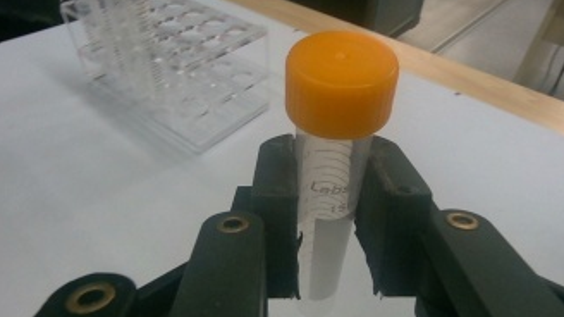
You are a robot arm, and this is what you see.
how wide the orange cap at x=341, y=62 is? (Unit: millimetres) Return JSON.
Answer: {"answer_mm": 17}
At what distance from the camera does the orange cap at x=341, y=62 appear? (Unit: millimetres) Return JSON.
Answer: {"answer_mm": 58}
